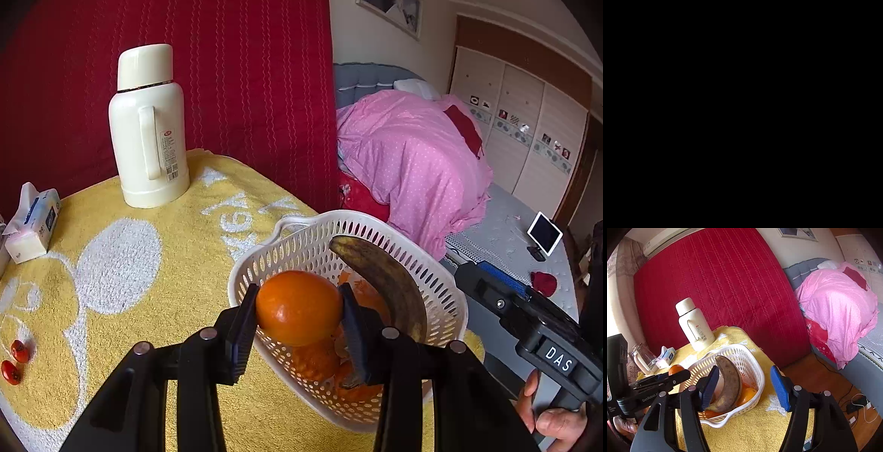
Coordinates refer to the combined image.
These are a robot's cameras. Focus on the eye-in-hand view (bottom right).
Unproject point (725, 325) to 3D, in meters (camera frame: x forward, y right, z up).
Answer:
(0.953, -0.170, 0.146)

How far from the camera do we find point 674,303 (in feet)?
2.793

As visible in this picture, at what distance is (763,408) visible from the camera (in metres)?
0.164

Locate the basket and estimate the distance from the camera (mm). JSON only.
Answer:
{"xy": [760, 374], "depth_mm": 147}

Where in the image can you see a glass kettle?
(644, 359)

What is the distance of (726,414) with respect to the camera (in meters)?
0.113

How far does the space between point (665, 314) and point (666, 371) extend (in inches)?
29.60

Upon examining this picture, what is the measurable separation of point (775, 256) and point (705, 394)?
157.2 cm

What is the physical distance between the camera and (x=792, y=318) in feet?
3.231

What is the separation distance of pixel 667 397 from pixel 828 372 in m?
1.164

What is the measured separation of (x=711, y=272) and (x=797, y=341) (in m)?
1.130

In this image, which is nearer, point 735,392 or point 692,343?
point 735,392

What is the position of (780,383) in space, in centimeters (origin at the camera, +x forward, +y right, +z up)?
(8.8, 3.3, -3.9)

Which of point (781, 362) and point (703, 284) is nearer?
point (703, 284)

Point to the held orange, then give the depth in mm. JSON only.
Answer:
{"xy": [676, 368], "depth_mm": 161}

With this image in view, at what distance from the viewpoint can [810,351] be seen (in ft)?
3.548

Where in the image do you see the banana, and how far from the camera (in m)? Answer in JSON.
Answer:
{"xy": [730, 383], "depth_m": 0.157}

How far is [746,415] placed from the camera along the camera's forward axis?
0.523 ft

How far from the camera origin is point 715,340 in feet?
1.626

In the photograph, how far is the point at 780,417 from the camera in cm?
13.7

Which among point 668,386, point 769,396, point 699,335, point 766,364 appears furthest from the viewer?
point 699,335
